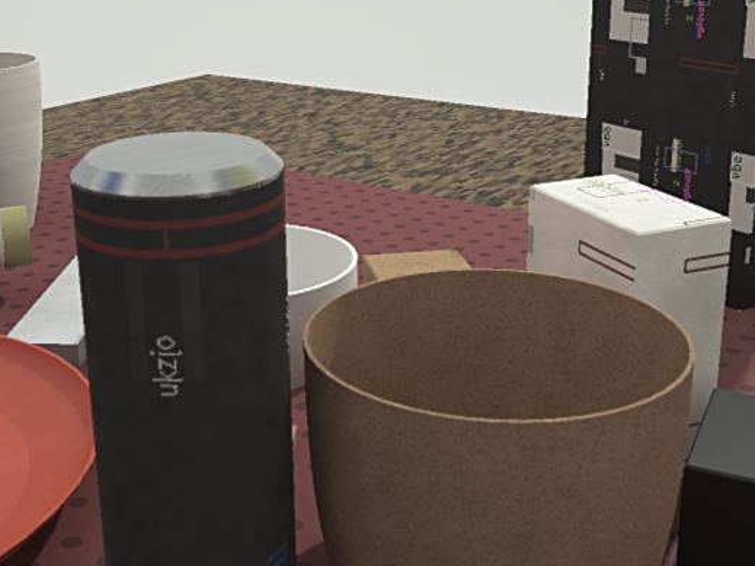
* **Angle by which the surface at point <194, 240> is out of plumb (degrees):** 0 degrees
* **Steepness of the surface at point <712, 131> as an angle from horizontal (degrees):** 90 degrees
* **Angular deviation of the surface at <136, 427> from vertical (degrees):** 0 degrees
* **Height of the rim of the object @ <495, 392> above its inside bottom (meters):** 0.069 m
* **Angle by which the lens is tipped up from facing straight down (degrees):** 69 degrees
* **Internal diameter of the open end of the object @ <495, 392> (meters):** 0.102 m
